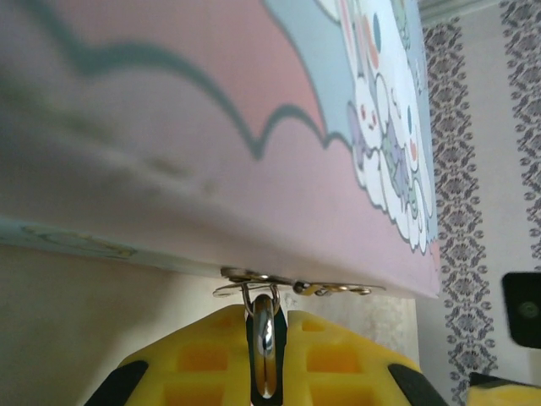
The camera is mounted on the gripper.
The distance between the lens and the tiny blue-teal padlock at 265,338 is 69 mm.
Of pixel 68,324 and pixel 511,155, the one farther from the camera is pixel 511,155.
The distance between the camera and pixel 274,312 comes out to 79 mm.
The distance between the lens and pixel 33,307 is 76 mm.
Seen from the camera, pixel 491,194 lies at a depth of 572 mm.
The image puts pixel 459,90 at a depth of 622 mm.
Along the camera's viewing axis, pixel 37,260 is 77 mm out.
